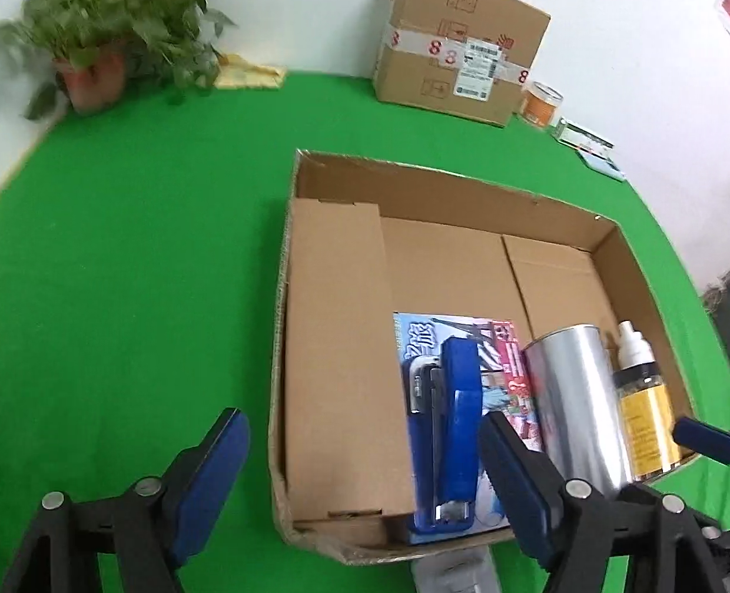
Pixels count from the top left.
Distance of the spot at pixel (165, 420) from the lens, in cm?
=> 24.5cm
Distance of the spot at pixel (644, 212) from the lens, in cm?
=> 65.7cm
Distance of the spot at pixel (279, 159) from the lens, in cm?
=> 45.5cm
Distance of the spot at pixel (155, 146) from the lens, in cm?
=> 42.9cm
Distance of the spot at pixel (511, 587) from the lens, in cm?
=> 21.5cm
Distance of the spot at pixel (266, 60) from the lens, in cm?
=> 62.7cm
